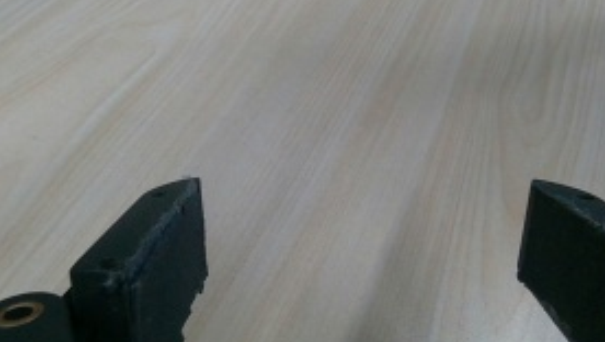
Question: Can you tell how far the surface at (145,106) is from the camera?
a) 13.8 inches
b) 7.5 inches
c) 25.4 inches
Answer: b)

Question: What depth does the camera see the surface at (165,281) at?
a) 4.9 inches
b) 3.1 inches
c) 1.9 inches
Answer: b)

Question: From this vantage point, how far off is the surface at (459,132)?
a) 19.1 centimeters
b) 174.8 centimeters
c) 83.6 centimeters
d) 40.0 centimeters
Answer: a)

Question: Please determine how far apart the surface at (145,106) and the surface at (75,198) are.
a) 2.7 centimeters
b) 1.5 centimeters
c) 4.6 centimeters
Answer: c)

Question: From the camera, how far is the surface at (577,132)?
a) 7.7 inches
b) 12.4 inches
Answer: a)

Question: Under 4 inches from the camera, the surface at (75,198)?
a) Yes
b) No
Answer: b)

